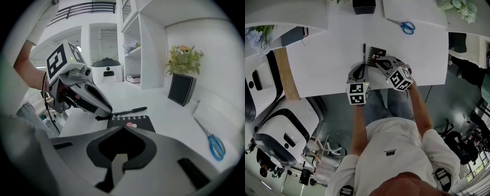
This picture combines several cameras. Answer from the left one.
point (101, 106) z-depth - 11.9 centimetres
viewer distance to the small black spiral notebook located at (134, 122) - 13.2 centimetres
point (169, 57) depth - 30.7 centimetres
